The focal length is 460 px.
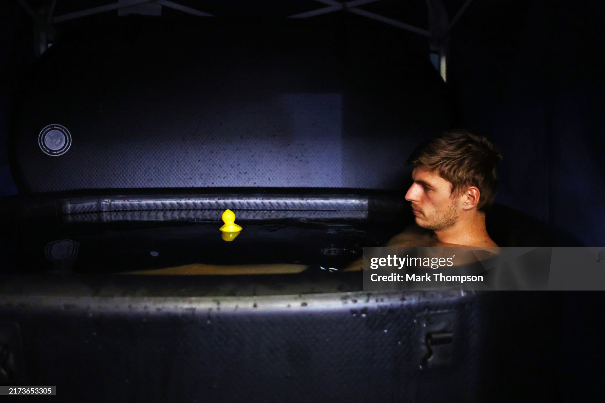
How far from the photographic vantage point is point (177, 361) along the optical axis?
92cm

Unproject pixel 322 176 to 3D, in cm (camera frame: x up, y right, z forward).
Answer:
(17, 13, 303)

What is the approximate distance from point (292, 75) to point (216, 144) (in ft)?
2.27

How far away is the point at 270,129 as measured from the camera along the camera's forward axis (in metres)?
3.04

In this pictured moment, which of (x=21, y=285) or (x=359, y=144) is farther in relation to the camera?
(x=359, y=144)

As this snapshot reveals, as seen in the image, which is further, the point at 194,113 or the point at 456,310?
the point at 194,113

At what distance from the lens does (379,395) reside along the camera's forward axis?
3.22ft

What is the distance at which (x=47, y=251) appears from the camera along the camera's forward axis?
1780mm

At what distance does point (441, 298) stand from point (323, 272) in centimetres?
26

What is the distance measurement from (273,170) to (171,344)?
217 centimetres

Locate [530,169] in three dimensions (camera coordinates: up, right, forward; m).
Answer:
(0.13, 0.94, 1.90)

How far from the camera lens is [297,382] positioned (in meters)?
0.95

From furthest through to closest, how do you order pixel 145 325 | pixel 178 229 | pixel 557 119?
pixel 178 229
pixel 557 119
pixel 145 325

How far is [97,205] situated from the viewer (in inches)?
94.0

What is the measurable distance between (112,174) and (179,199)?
0.78 metres

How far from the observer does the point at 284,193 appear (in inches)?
97.6

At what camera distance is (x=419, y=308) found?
3.17 feet

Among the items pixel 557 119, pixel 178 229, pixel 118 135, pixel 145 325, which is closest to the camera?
pixel 145 325

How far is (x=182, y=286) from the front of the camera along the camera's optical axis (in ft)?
3.09

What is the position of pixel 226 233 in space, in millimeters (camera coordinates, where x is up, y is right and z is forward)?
(-145, -341, 2059)

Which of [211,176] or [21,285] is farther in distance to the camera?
[211,176]

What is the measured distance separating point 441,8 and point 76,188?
2.72 m

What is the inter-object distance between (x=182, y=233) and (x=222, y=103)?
1.25 m
